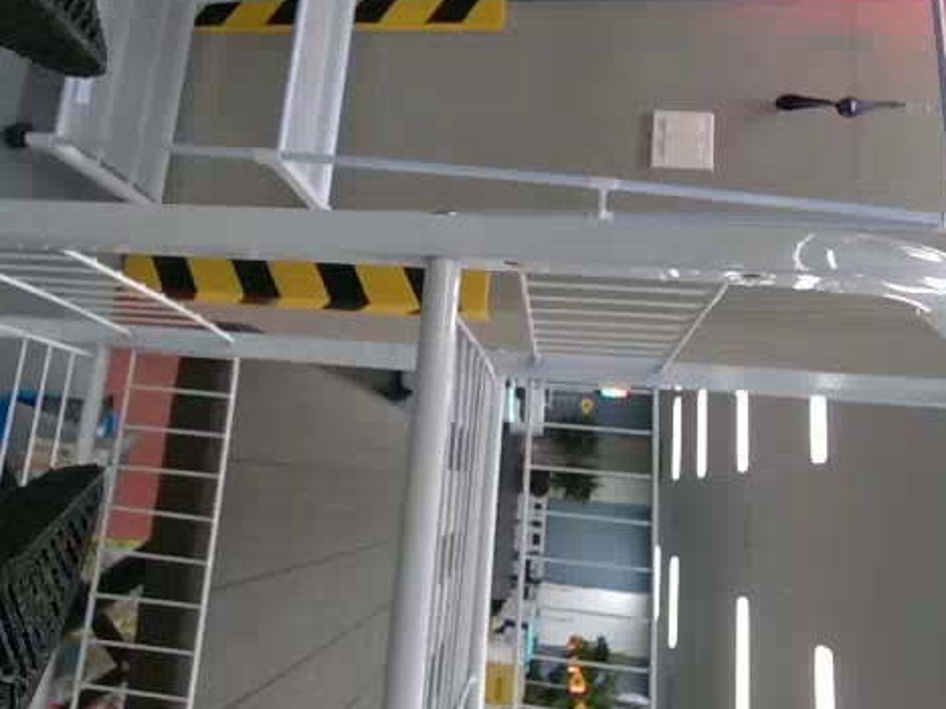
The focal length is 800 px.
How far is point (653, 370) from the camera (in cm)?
49.0
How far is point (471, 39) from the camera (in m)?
1.73
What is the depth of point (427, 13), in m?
1.77
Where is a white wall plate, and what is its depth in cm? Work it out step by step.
Location: (680, 140)
Endpoints: (647, 141), (714, 141)
Size in pixels = 714 - 647 = 67 px
Physical size ~ 12.8 cm
Depth = focal length * physical size / size in pixels = 800 * 12.8 / 67 = 152.8 cm
